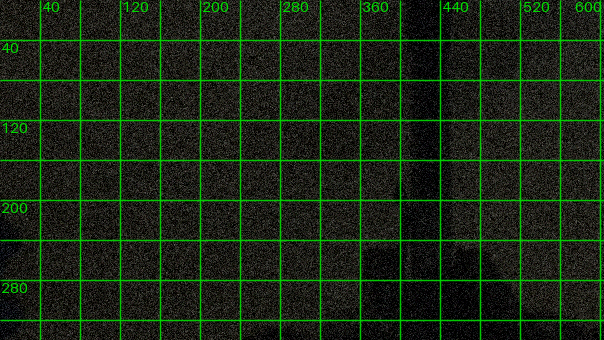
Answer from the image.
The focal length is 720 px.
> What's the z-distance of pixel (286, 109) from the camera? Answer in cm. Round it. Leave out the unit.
44
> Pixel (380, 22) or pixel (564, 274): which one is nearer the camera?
pixel (380, 22)
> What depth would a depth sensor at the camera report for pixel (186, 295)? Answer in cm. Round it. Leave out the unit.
59
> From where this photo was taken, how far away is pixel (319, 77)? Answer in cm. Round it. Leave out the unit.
42
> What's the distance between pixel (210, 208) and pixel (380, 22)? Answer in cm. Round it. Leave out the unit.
19
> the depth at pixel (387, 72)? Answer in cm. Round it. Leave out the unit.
43
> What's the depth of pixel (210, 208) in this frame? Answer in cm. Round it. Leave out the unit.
51
